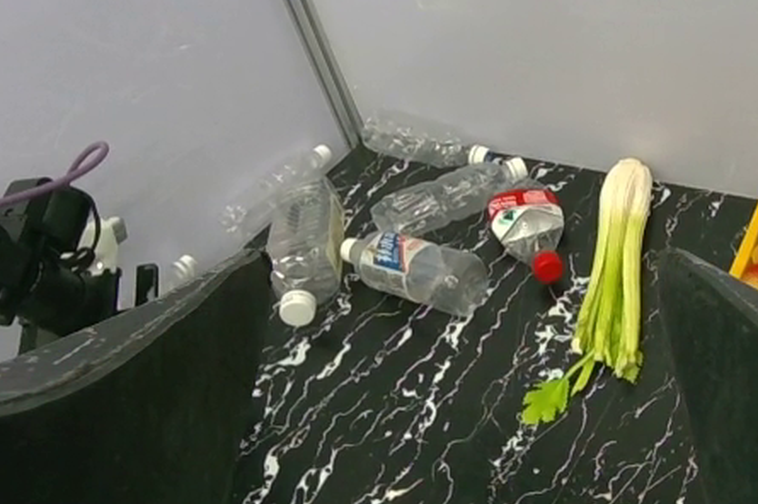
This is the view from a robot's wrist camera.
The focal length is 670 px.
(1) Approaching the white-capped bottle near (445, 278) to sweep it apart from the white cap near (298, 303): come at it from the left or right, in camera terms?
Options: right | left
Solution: left
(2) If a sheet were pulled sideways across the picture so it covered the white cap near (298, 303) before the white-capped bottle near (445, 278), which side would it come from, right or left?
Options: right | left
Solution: left
